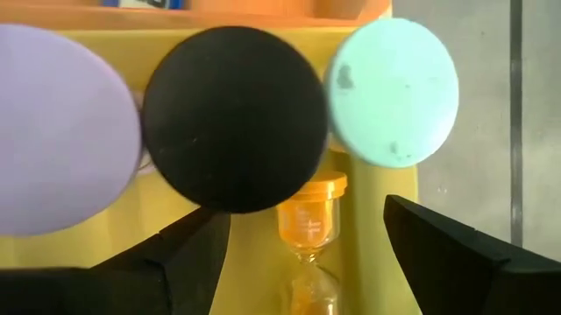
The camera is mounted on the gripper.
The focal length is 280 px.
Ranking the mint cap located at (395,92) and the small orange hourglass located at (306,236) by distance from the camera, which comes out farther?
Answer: The small orange hourglass is more distant.
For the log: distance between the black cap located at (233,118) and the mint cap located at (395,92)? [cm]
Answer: The distance is about 4.6 cm.
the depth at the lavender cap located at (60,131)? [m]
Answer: It's about 0.057 m away.
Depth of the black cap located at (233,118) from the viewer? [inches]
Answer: Somewhere near 2.6 in.
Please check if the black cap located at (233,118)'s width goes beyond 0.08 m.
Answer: no
